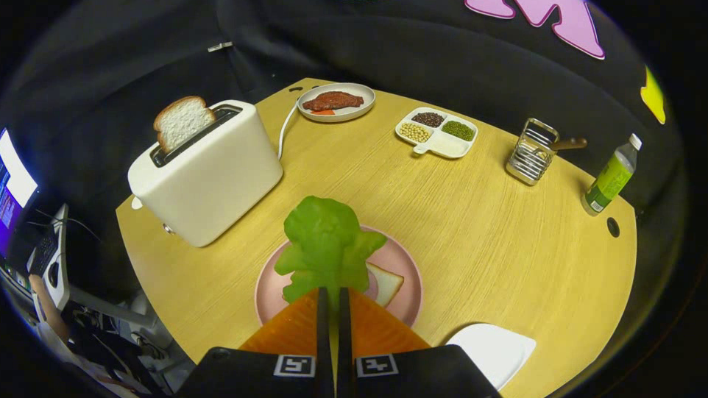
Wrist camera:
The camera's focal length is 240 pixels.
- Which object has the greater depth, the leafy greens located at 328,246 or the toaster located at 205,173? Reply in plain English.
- The toaster is deeper.
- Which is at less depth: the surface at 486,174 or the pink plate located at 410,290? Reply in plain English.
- The pink plate located at 410,290 is closer.
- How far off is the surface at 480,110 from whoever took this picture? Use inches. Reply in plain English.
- 21.0 in from the camera.
